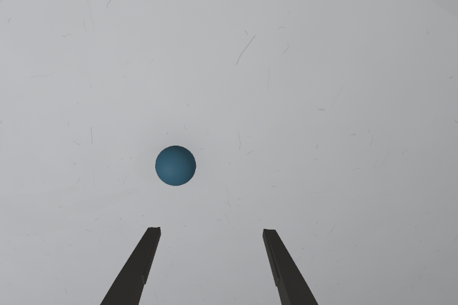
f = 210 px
1. How far must I translate sideways so my jaws align with the ball?
36mm to the left.
2. How much should the end effector move right or left, up or down, and forward or back to get to the spot at x=67, y=275?
248mm to the left, 233mm down and 135mm forward.
3. Where does the spot at x=302, y=183 sit, left or right, with respect to the gripper?
Right.
4. For the fingers to point straight at the spot at x=66, y=34, how much horizontal and vertical travel is needed?
133mm to the left and 117mm up.
5. by how far is the ball above or below the gripper axis in the wrist cam image
5mm up.
